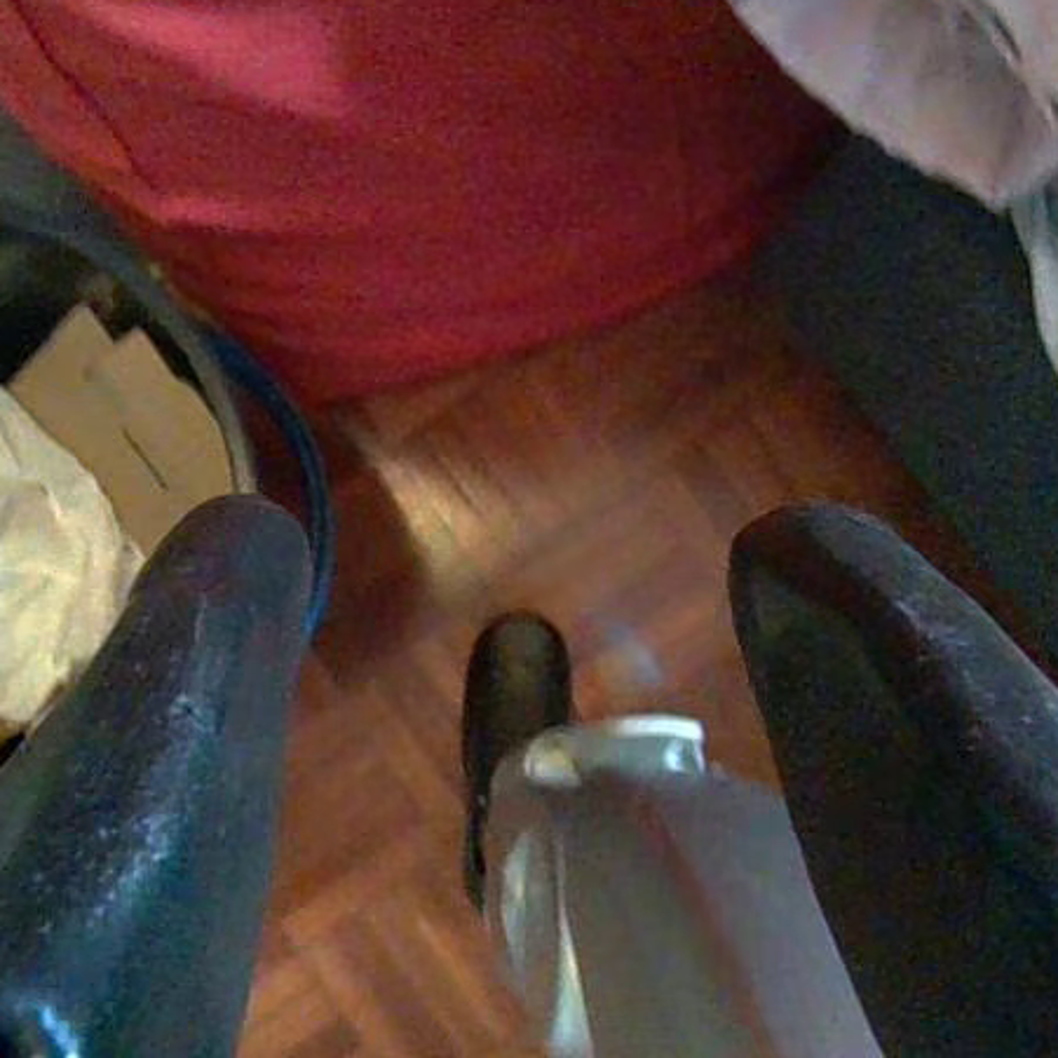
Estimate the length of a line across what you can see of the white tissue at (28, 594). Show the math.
Real size ≈ 15.1 cm
Edges: (4, 719), (58, 445)
Size in pixels = sqrt((58 - 4)^2 + (719 - 445)^2) = 279 px
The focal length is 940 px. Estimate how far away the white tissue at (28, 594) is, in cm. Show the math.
Distance from the camera = focal length * real size / size in pixels = 940 * 15.1 / 279 = 50.9 cm
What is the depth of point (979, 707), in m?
0.07
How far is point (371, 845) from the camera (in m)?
0.64
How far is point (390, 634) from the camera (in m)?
0.65
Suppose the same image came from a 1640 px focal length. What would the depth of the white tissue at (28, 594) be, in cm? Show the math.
Distance from the camera = focal length * real size / size in pixels = 1640 * 15.1 / 279 = 88.8 cm
